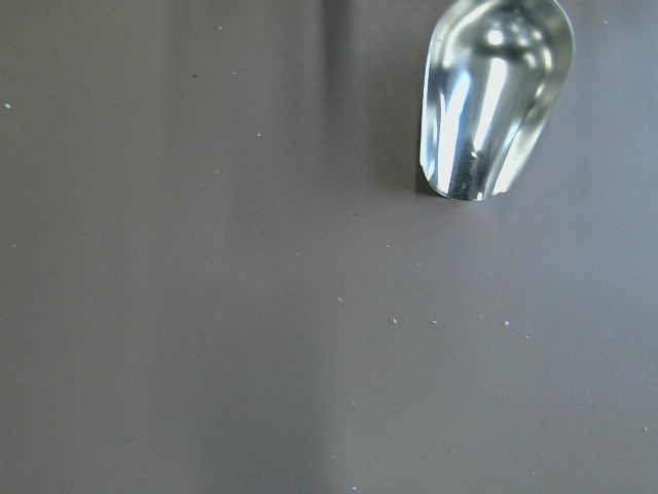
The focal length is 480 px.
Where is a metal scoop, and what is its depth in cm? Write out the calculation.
Pixel: (501, 54)
Endpoints: (425, 94), (554, 103)
Size in the image = sqrt((554 - 425)^2 + (103 - 94)^2) = 129 px
Real size: about 9.1 cm
Depth = focal length * real size / size in the image = 480 * 9.1 / 129 = 33.9 cm
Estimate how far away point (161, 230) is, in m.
0.36
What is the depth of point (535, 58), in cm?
33.7
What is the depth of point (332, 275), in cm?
35.2
